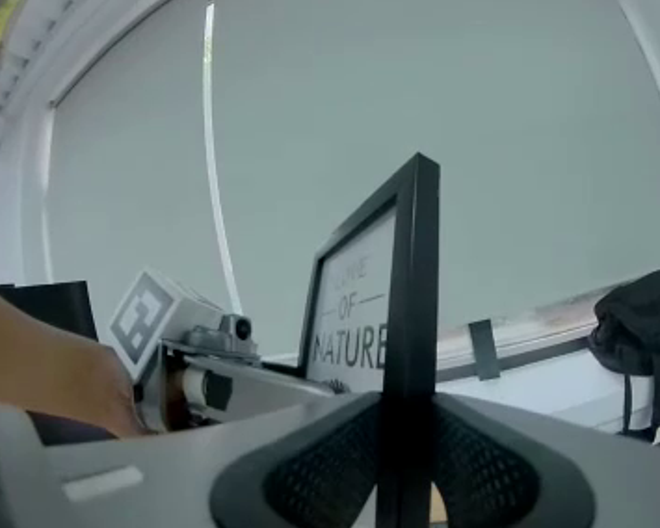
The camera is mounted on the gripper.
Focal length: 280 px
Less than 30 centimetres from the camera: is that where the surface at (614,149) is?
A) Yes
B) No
B
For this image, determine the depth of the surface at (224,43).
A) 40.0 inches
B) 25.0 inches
A
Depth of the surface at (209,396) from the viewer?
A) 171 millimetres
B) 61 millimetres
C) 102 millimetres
A
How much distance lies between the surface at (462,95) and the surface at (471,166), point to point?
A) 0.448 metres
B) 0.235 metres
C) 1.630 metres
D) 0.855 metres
B
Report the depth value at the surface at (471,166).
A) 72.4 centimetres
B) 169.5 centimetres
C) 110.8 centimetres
A
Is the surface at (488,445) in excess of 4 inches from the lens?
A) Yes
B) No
B
